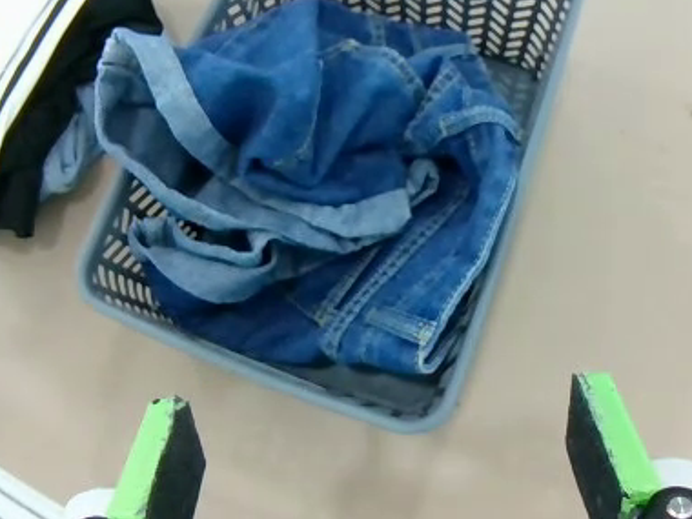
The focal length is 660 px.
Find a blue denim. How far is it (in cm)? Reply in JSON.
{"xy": [390, 170], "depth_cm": 42.5}
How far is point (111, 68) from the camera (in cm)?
32.8
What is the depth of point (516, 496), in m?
0.418
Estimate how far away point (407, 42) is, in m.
0.481
